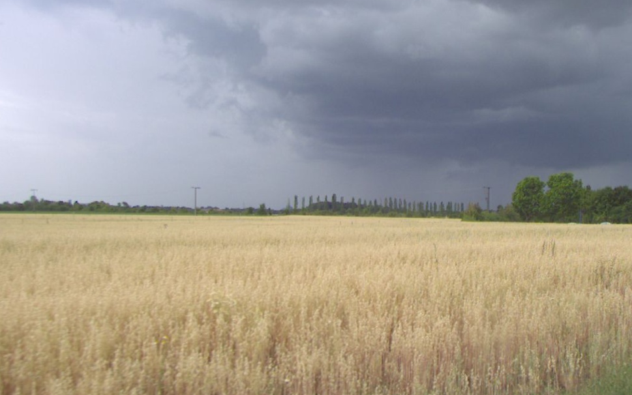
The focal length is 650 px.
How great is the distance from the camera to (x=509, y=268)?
8.29 metres

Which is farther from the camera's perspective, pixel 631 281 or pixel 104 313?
pixel 631 281

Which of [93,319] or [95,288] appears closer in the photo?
[93,319]

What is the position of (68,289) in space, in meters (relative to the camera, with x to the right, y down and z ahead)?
(-2.09, 0.75, 5.59)

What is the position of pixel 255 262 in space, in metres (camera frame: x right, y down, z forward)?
(-0.71, 0.75, 7.74)

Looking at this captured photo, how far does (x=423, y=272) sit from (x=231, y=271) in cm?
240

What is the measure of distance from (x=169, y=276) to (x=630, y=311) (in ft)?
16.4

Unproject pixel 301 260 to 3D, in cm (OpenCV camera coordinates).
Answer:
(-17, 75, 792)

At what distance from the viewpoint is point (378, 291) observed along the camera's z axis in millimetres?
6434

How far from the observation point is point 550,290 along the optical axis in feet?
24.3

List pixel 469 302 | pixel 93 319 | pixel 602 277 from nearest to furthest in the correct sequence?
pixel 93 319
pixel 469 302
pixel 602 277

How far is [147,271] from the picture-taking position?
6.84m

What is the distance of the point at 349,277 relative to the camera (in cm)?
696

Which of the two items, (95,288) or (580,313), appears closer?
(95,288)

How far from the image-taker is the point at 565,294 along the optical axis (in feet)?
22.9

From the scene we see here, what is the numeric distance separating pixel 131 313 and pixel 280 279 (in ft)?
6.36

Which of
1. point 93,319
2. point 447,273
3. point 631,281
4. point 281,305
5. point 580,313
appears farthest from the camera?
point 631,281

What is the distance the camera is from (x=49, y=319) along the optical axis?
4.37 meters

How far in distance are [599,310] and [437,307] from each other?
200cm

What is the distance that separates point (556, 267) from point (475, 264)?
144 cm

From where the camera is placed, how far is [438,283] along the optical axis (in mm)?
6861

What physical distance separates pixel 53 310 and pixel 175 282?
4.62 feet

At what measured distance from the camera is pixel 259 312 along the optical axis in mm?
5476
